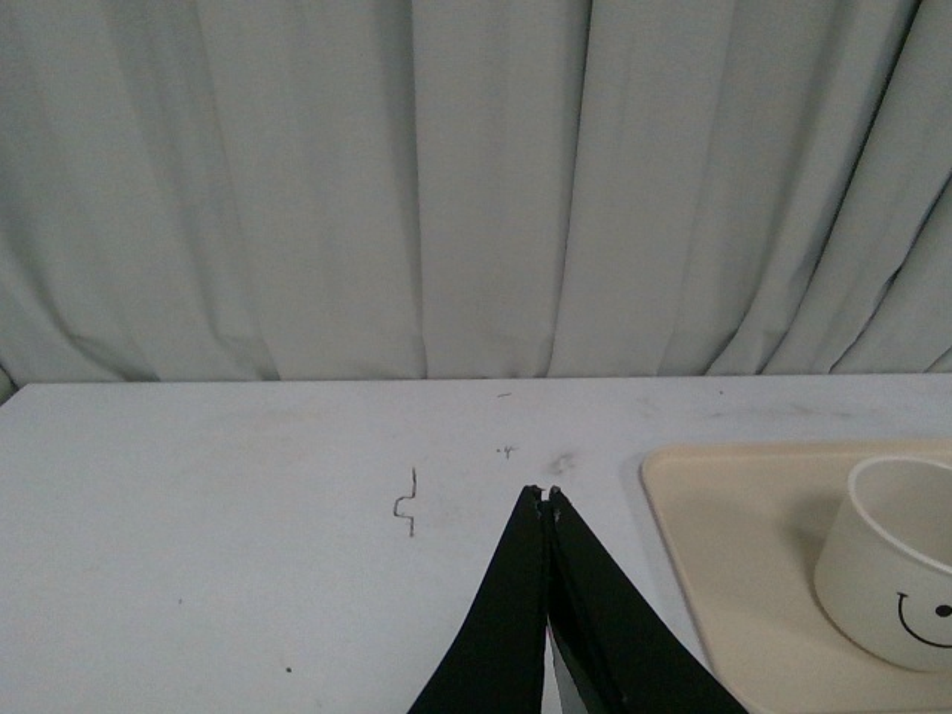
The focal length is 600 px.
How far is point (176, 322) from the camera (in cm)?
52.7
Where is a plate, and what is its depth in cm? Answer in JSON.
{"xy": [729, 537], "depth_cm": 41.4}
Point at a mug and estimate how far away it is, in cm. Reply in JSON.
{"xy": [893, 558], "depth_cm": 30.1}
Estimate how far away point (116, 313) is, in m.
0.527
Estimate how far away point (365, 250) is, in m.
0.483
